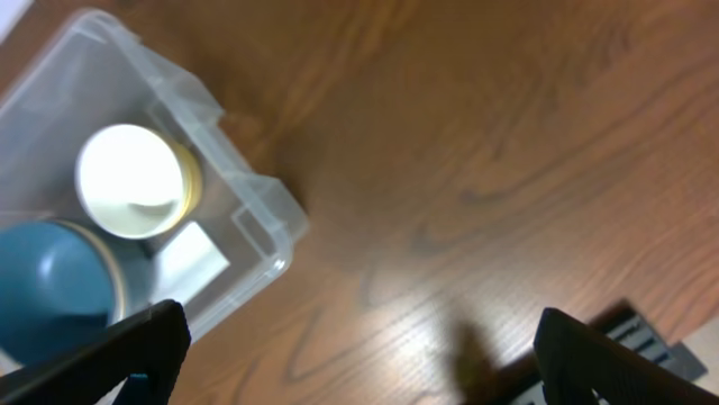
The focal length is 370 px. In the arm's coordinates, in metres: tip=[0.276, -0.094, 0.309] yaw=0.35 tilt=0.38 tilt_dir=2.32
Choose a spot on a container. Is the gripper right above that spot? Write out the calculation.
Container: at (98, 83)
Spot straight below the gripper: (401, 209)
Offset right in the image ≈ -0.297 m
Offset up in the image ≈ 0.126 m
Image right, in the arm's axes = (cos(yaw), sin(yaw)) = (cos(0.35), sin(0.35)) = (0.939, 0.343)
Image up, in the arm's axes = (-sin(yaw), cos(yaw)) = (-0.343, 0.939)
Move = offset right × image right + offset up × image up = -0.297 × (0.939, 0.343) + 0.126 × (-0.343, 0.939) = (-0.322, 0.016) m
New position = tip + move = (0.276, -0.094) + (-0.322, 0.016) = (-0.046, -0.078) m
Distance to move = √((-0.322)² + 0.016²) = 0.322 m
Lined up (within 0.02 m)? 0.322 ≥ 0.02, so no
